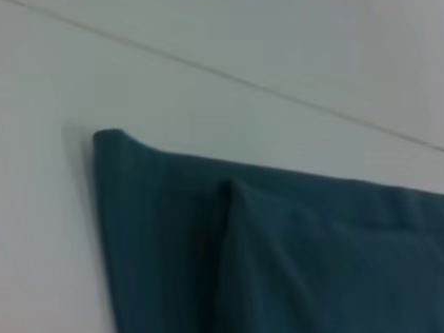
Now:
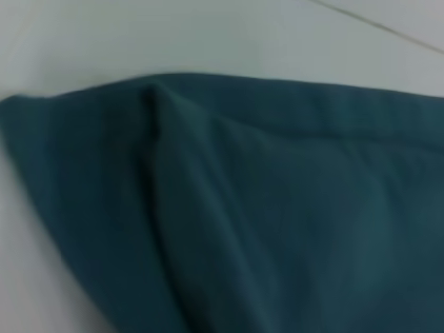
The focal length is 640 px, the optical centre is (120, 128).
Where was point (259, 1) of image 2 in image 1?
[326, 129]
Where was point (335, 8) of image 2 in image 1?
[395, 134]
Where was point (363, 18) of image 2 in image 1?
[422, 142]
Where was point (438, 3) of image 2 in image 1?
out of view
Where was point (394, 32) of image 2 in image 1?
out of view
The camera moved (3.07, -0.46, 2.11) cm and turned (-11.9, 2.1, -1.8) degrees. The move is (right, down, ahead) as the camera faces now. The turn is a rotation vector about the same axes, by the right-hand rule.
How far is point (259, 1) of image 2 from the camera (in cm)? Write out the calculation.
Match in image 1: (326, 129)
Lens distortion: small
With the camera's turn undone = (326, 129) rotated by (11.9, -2.1, 1.8) degrees = (306, 1)
Parallax in x = 306 − 259 = 47 px
Pixels from centre = 306 − 120 = 186 px
Depth = (focal length × move right − pixels from centre × move ahead) ÷ parallax = (640 × 3.07 − 186 × 2.11) ÷ 47 = (1964.8 − 392.46) ÷ 47 = 1572.34 ÷ 47 = 33.5 cm
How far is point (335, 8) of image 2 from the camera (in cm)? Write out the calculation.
Match in image 1: (395, 134)
Lens distortion: small
With the camera's turn undone = (395, 134) rotated by (11.9, -2.1, 1.8) degrees = (374, 9)
Parallax in x = 374 − 335 = 39 px
Pixels from centre = 374 − 120 = 254 px
Depth = (focal length × move right − pixels from centre × move ahead) ÷ parallax = (640 × 3.07 − 254 × 2.11) ÷ 39 = (1964.8 − 535.94) ÷ 39 = 1428.86 ÷ 39 = 36.6 cm
